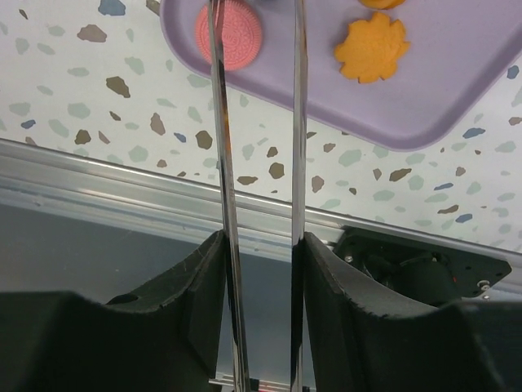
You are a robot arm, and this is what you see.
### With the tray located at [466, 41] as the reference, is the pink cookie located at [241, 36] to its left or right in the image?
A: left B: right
A

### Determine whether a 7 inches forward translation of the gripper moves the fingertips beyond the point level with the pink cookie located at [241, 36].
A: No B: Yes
B

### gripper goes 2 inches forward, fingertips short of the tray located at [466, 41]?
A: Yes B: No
A

